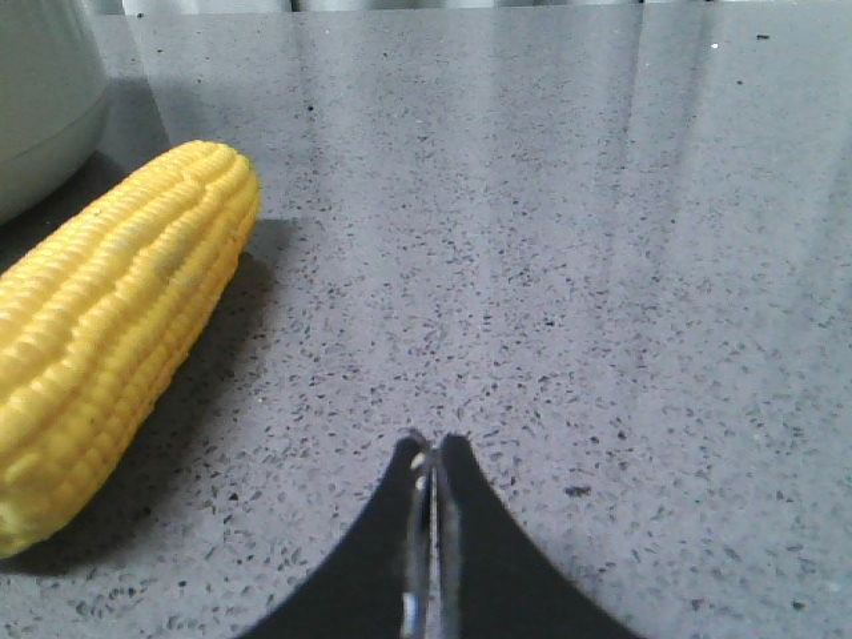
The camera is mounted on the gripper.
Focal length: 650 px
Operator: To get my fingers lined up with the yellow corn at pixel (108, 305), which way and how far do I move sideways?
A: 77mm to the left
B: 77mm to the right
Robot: A
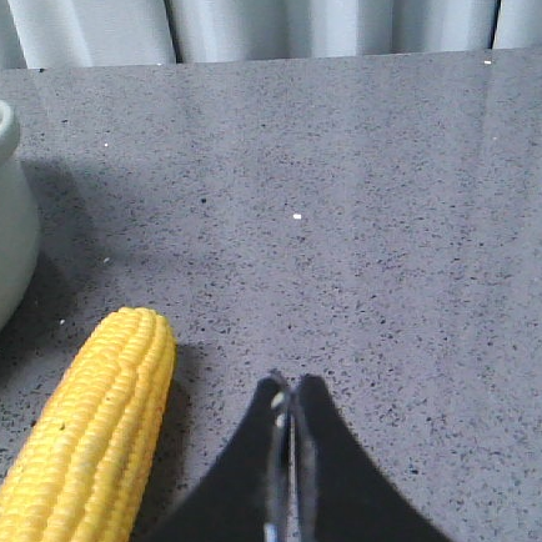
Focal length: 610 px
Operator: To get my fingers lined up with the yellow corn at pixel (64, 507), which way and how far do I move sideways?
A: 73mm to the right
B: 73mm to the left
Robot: B
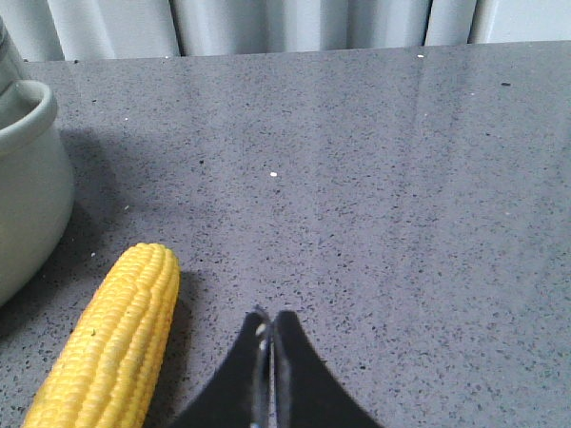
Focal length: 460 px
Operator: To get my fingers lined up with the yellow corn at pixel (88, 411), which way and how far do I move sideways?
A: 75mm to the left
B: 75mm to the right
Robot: A
